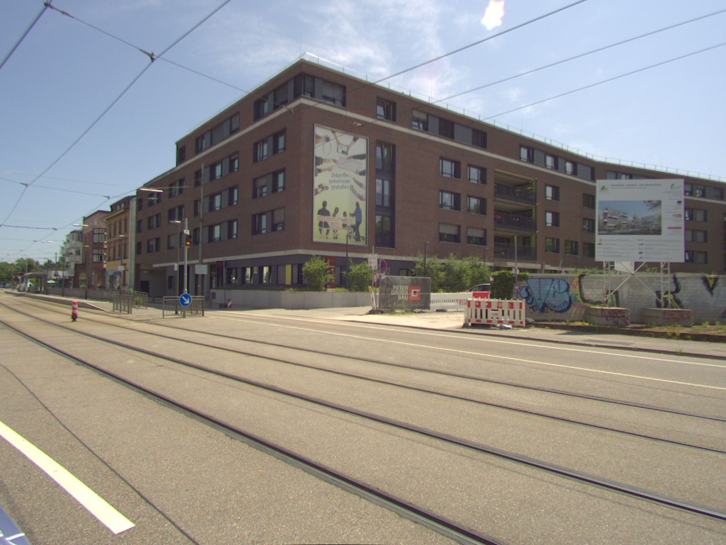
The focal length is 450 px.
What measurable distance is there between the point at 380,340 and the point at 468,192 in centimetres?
3269

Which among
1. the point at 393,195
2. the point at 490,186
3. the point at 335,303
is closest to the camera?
the point at 335,303

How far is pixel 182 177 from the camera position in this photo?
1912 inches

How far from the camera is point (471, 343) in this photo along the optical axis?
13305mm

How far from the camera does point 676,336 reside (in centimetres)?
1459

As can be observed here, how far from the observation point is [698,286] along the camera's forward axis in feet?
59.0

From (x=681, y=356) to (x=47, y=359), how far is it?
14.6 m

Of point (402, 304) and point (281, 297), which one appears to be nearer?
point (402, 304)

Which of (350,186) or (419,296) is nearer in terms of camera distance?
(419,296)

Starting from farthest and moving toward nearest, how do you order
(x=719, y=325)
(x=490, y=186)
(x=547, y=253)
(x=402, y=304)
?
(x=547, y=253)
(x=490, y=186)
(x=402, y=304)
(x=719, y=325)

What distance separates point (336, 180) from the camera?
3384 centimetres

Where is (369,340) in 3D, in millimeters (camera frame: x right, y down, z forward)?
(180, 1882, 12986)

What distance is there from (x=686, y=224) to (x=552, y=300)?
17.2ft

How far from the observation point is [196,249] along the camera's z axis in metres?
45.1

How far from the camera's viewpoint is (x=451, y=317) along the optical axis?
22918 mm

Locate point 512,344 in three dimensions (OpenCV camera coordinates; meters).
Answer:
(4.28, 2.01, 13.30)

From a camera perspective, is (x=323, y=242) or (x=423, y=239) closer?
(x=323, y=242)

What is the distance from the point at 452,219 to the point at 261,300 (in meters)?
19.1

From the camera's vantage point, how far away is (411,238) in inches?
1510

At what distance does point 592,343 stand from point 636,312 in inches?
237

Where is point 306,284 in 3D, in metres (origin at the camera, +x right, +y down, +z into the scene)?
(-3.97, 0.77, 31.29)

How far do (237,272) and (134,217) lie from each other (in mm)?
33000

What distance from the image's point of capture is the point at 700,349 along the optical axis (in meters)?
12.5
